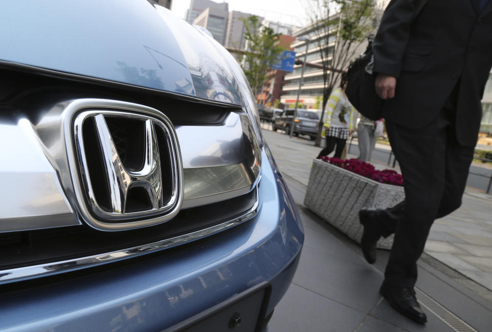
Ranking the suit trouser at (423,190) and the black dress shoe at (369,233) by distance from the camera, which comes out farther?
The black dress shoe
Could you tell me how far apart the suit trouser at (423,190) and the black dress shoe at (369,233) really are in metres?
0.44 metres
